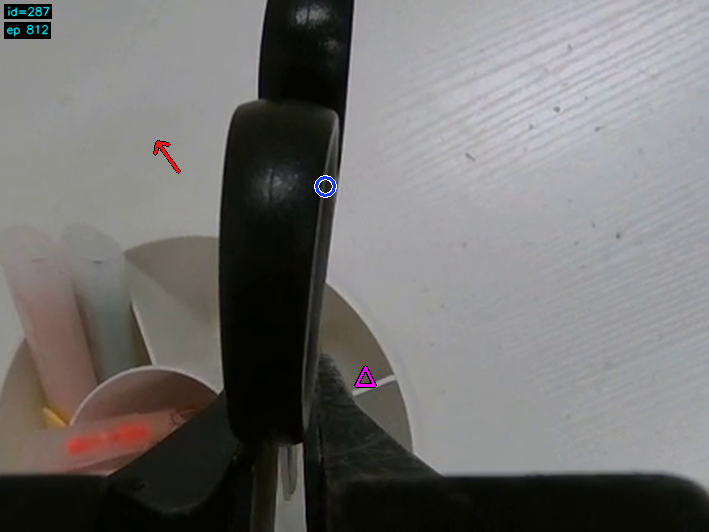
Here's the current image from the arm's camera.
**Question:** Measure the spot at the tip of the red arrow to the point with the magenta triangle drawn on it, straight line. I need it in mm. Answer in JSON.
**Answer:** {"estimate_mm": 182}

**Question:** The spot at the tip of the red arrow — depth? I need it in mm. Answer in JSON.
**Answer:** {"estimate_mm": 317}

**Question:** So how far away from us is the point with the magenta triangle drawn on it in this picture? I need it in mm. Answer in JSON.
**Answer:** {"estimate_mm": 200}

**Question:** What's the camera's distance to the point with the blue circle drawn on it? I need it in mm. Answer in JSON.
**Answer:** {"estimate_mm": 75}

